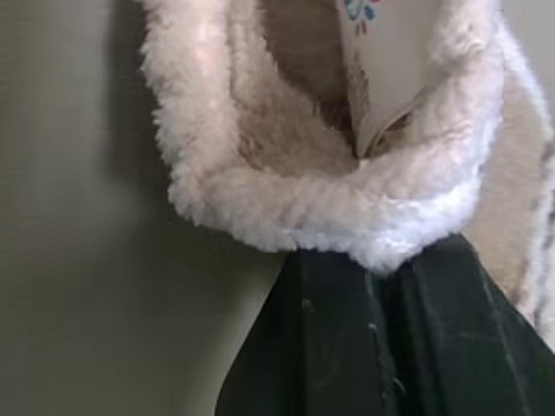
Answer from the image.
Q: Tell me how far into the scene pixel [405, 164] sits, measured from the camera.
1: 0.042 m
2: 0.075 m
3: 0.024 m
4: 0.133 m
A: 2
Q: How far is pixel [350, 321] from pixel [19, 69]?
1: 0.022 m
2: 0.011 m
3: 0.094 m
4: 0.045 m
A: 4
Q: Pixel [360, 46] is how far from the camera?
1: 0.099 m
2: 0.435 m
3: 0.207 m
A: 1
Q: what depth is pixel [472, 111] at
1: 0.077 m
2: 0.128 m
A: 1
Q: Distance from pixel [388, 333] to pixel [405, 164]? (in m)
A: 0.017 m
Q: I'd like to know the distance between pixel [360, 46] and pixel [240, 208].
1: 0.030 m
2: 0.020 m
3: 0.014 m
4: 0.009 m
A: 1
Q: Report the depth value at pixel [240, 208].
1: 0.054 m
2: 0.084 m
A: 2
